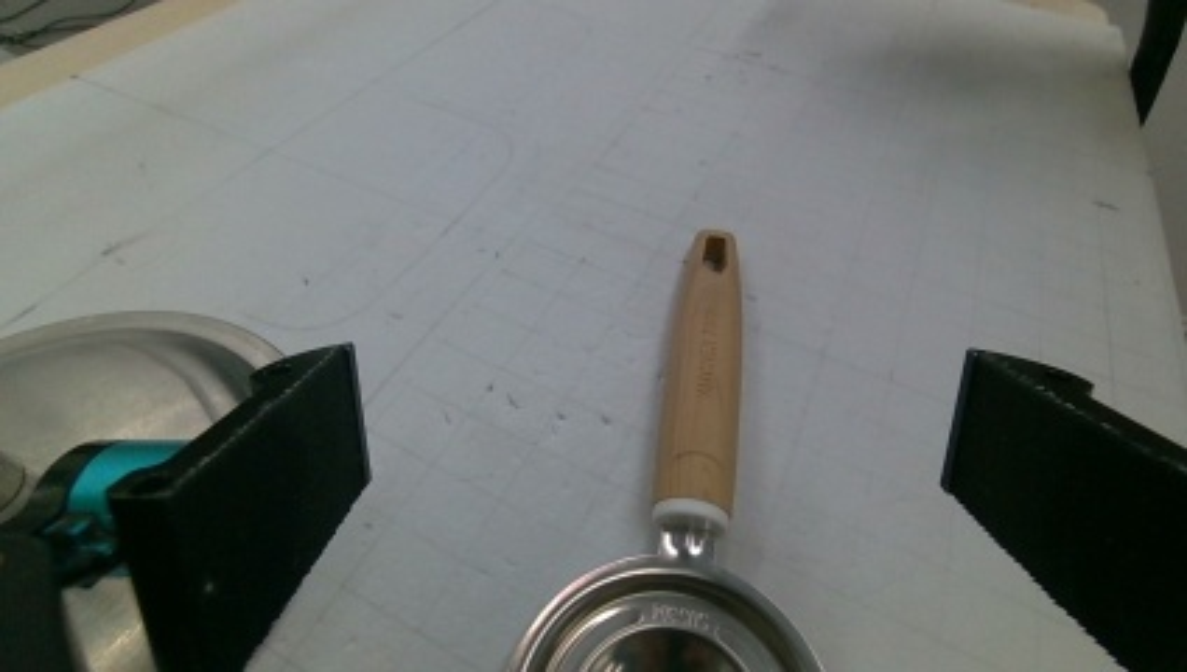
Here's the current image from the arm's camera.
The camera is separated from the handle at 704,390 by 7 in.
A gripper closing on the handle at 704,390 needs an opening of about 1 in.
